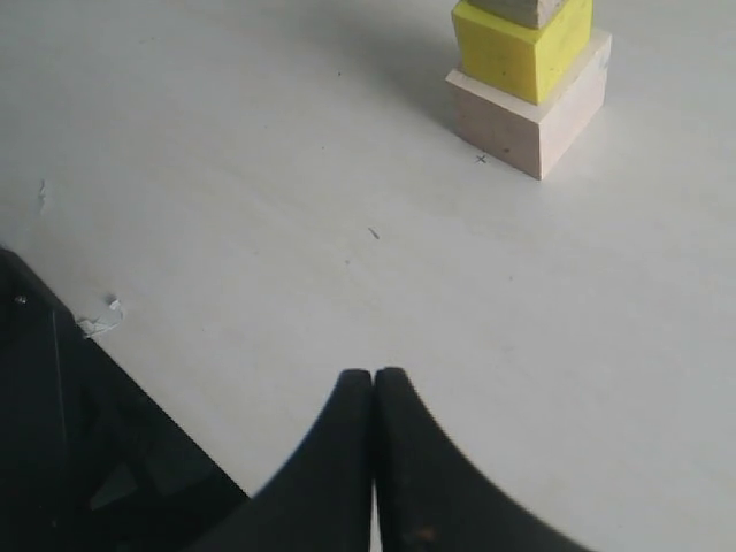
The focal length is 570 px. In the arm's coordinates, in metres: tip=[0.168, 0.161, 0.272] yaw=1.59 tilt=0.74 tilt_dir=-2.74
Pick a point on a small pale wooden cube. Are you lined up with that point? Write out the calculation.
Small pale wooden cube: pixel (527, 135)
Going straight down, the gripper lands at: (496, 435)
Error right in the picture ~ 0.037 m
Error up in the picture ~ 0.200 m
Picture right, in the arm's axes = (cos(yaw), sin(yaw)) = (cos(1.59), sin(1.59)) = (-0.019, 1.000)
Picture up, in the arm's axes = (-sin(yaw), cos(yaw)) = (-1.000, -0.019)
Move = error right * picture right + error up * picture up = 0.037 * (-0.019, 1.000) + 0.200 * (-1.000, -0.019) = (-0.201, 0.033) m
Goal = tip + move = (0.168, 0.161) + (-0.201, 0.033) = (-0.033, 0.194) m
Distance to move = sqrt((-0.201)**2 + 0.033**2) = 0.204 m
Lined up (within 0.02 m)? 0.204 >= 0.02, so no
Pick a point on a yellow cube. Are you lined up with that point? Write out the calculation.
Yellow cube: pixel (520, 60)
Going straight down, the gripper lands at: (496, 435)
Error right in the picture ~ 0.036 m
Error up in the picture ~ 0.216 m
Picture right, in the arm's axes = (cos(yaw), sin(yaw)) = (cos(1.59), sin(1.59)) = (-0.019, 1.000)
Picture up, in the arm's axes = (-sin(yaw), cos(yaw)) = (-1.000, -0.019)
Move = error right * picture right + error up * picture up = 0.036 * (-0.019, 1.000) + 0.216 * (-1.000, -0.019) = (-0.217, 0.032) m
Goal = tip + move = (0.168, 0.161) + (-0.217, 0.032) = (-0.049, 0.193) m
Distance to move = sqrt((-0.217)**2 + 0.032**2) = 0.219 m
Lined up (within 0.02 m)? 0.219 >= 0.02, so no
